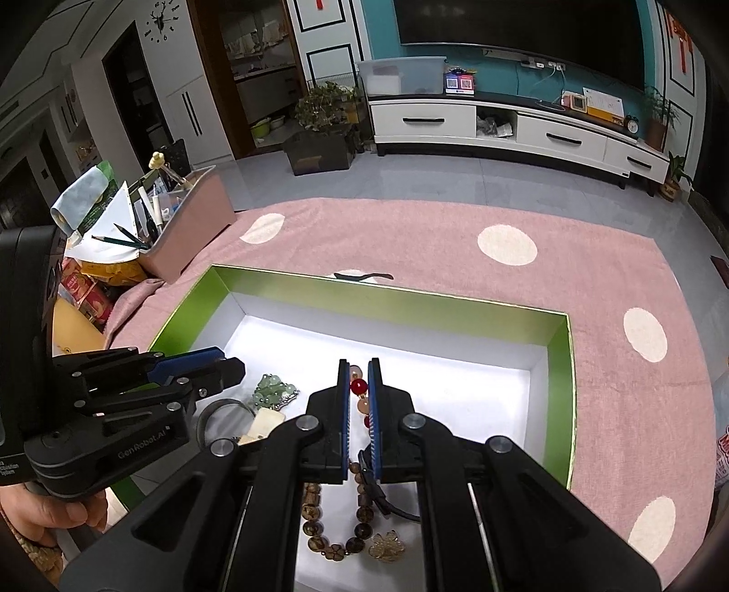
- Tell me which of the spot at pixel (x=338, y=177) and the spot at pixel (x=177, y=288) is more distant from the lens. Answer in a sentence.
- Depth comparison of the spot at pixel (x=338, y=177) and the spot at pixel (x=177, y=288): the farther is the spot at pixel (x=338, y=177).
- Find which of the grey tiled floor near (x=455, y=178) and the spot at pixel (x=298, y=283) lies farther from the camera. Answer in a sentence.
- Of the two, the grey tiled floor near (x=455, y=178) and the spot at pixel (x=298, y=283), the farther is the grey tiled floor near (x=455, y=178).
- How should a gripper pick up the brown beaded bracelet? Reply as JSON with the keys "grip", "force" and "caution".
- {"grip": "close the jaws around one or two beads", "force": "gentle", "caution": "lift slowly so the string doesn't snag or snap"}
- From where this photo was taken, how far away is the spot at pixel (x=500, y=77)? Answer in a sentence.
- In this image, the depth of the spot at pixel (x=500, y=77) is roughly 117.1 cm.
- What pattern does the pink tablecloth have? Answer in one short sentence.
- It has large off-white spots.
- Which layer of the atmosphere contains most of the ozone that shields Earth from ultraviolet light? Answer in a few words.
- The stratosphere
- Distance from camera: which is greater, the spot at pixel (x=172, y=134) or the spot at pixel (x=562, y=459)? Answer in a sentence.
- When the spot at pixel (x=172, y=134) and the spot at pixel (x=562, y=459) are compared by camera distance, the farther is the spot at pixel (x=172, y=134).
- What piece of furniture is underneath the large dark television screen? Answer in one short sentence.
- A long white cabinet with drawers is below the screen.
